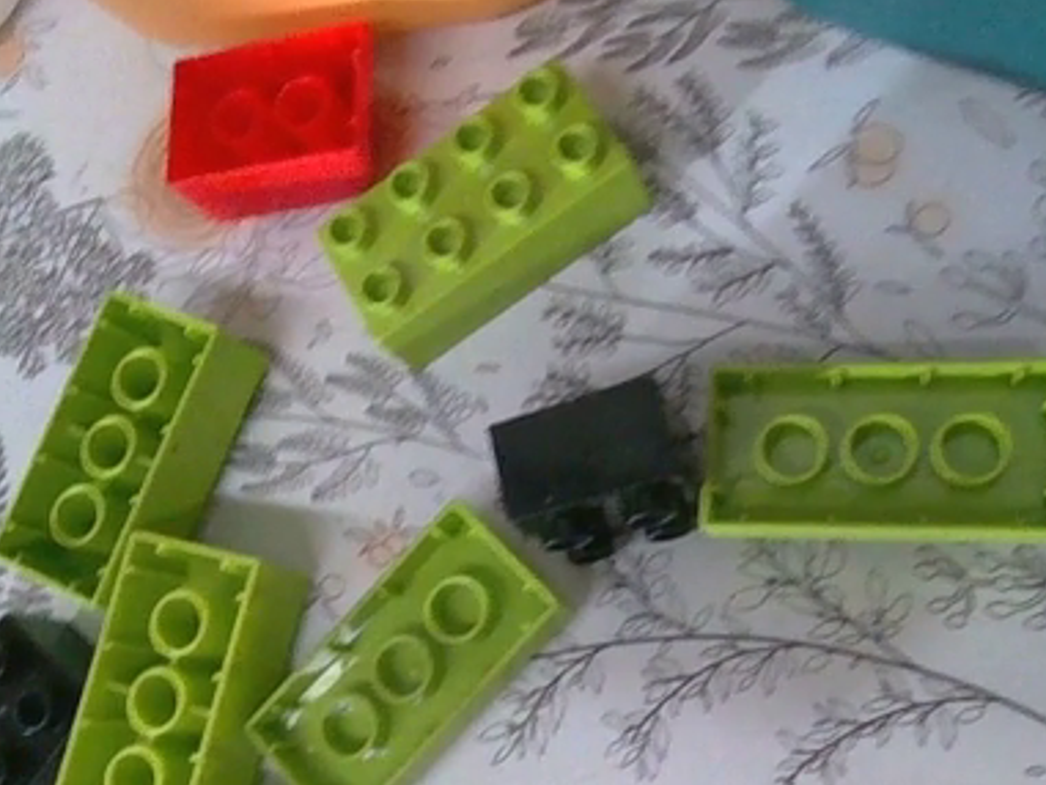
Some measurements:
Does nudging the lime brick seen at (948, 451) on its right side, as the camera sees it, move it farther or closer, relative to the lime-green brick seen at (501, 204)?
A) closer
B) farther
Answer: A
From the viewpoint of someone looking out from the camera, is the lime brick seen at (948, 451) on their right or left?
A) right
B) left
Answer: A
